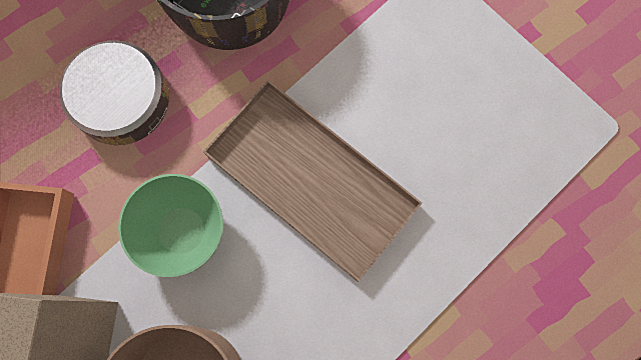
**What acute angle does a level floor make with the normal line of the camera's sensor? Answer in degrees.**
approx. 78 deg

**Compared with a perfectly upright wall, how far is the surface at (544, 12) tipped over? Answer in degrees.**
approx. 90 deg

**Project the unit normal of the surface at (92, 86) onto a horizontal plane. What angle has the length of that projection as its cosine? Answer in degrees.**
approx. 90 deg

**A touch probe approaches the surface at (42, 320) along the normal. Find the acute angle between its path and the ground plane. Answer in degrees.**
approx. 1 deg

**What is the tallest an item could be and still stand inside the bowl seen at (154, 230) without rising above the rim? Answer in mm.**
approx. 37 millimeters

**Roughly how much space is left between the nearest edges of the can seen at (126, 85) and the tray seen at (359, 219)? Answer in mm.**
approx. 49 millimeters

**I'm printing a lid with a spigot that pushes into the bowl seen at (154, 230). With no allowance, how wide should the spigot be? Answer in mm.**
approx. 77 millimeters

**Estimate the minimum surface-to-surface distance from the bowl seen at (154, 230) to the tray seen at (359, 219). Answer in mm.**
approx. 27 millimeters

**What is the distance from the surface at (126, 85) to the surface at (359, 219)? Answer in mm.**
approx. 223 millimeters

